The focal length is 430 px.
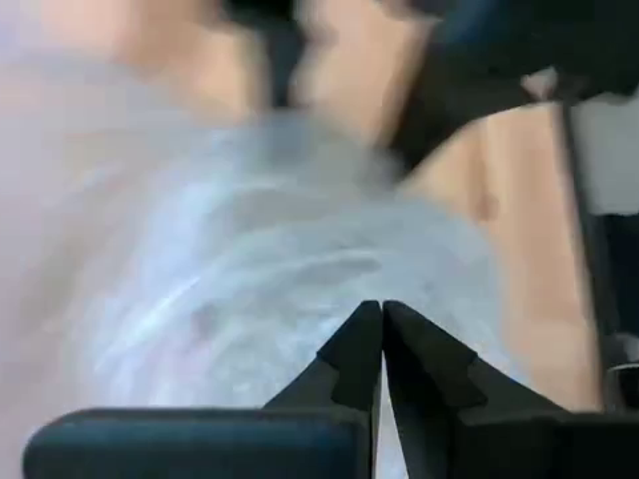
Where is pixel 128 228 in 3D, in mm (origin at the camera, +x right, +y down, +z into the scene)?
(-102, -6, 237)

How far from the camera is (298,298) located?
0.241 meters

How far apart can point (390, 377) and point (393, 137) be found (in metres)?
0.137

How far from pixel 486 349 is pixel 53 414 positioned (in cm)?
22.8

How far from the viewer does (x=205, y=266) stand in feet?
0.781

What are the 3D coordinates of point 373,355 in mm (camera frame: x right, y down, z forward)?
(9, 20, 73)

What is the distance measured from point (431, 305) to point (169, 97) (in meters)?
0.204

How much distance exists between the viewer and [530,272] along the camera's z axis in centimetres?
28.0

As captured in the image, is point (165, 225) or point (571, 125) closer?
point (165, 225)

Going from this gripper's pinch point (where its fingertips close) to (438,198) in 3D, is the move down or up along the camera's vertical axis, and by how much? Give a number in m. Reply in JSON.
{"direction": "up", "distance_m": 0.047}

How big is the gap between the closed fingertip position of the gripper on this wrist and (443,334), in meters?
0.027

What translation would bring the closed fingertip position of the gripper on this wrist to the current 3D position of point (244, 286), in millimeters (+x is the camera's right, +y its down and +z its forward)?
(-57, 6, 129)

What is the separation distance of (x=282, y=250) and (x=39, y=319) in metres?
0.124

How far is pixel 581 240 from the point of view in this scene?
0.967 feet

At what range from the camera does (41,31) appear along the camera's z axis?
0.267 meters

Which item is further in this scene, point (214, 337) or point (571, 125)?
point (571, 125)

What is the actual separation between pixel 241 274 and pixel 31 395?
110 millimetres

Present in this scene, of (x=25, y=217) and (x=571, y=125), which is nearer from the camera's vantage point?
(x=25, y=217)

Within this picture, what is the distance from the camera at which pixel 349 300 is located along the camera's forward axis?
0.247 metres

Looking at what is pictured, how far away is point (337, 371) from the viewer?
68 mm

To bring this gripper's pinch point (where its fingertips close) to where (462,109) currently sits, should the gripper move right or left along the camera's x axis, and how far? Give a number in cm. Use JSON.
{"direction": "right", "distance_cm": 4.0}

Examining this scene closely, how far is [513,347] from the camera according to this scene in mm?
258

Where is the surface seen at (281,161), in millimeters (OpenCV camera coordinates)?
(-23, -48, 270)

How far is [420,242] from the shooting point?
0.269 m

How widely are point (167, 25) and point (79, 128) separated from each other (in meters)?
0.093
